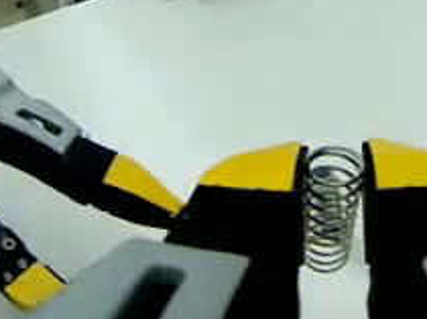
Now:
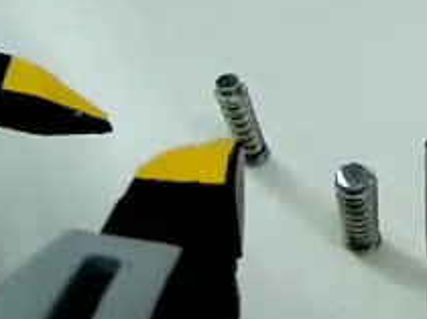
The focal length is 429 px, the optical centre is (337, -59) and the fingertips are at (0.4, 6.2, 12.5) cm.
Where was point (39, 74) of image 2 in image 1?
[139, 172]
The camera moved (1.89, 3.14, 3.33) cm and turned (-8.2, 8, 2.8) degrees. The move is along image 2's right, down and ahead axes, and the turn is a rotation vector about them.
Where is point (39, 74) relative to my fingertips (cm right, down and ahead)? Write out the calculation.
Same point in image 1: (139, 172)
Lens distortion: too large to triangulate
Depth by eye ≈ 13.7 cm
Right of the camera ≈ -12.1 cm
Down from the camera ≈ 5.4 cm
Offset = (right, down, depth) - fingertips = (-12.1, 5.4, 13.7) - (0.4, 6.2, 12.5) = (-12.5, -0.8, 1.2) cm
If I closed now, would that point be between the fingertips? no
